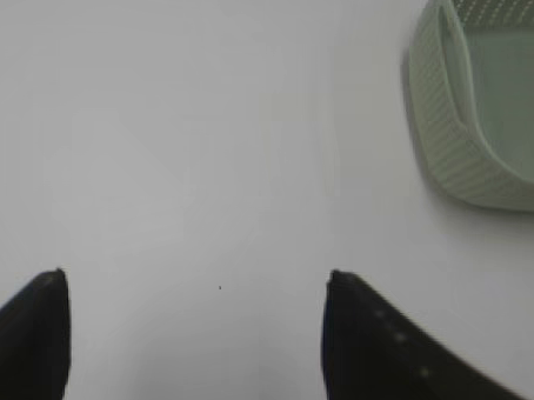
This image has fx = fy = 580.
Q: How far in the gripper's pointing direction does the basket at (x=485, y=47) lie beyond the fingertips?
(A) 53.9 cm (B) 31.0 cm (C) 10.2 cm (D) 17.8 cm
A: B
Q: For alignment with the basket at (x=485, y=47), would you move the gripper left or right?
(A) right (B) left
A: A
